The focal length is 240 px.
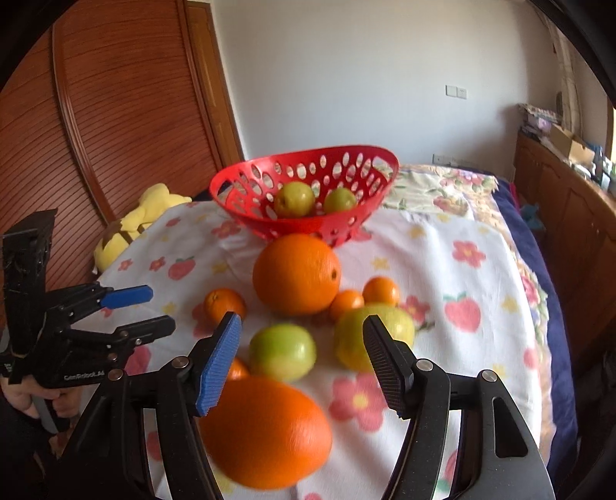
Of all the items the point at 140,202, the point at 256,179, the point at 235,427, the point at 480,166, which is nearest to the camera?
the point at 235,427

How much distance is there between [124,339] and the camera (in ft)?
0.429

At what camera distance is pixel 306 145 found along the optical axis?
2.000 m

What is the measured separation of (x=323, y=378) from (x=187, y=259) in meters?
0.273

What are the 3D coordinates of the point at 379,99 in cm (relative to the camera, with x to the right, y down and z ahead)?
(60.3, -120.4, 148.9)

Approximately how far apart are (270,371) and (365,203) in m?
0.171

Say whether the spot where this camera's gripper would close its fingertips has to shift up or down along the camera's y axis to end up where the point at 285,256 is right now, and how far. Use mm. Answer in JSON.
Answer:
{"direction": "up", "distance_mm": 35}

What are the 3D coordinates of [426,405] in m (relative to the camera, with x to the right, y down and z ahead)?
(0.035, 0.043, 0.050)

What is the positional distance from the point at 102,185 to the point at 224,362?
935mm

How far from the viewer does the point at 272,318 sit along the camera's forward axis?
0.243 meters

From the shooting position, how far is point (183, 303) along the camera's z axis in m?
0.275

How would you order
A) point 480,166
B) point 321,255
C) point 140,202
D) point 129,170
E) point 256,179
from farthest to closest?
point 480,166 > point 129,170 > point 140,202 > point 256,179 > point 321,255

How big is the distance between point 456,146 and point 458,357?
1.960 meters

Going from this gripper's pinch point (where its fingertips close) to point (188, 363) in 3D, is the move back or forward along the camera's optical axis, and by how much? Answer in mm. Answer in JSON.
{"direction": "back", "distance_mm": 58}

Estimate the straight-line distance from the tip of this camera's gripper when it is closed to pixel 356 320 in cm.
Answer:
5.6

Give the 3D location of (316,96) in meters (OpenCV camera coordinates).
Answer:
(0.121, -1.299, 1.640)

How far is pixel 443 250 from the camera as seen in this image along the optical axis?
278 millimetres

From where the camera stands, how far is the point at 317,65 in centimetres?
144.2

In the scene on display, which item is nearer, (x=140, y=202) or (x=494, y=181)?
(x=140, y=202)

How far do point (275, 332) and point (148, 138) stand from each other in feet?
3.354

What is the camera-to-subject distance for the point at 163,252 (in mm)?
371

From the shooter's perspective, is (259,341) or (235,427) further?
(259,341)

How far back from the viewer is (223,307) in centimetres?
21.8

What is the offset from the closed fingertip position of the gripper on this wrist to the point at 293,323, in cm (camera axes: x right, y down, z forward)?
(-1.0, 3.4, 10.5)

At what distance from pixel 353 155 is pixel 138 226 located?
2.113ft

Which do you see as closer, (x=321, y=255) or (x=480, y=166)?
(x=321, y=255)

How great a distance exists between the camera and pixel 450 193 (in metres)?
0.874
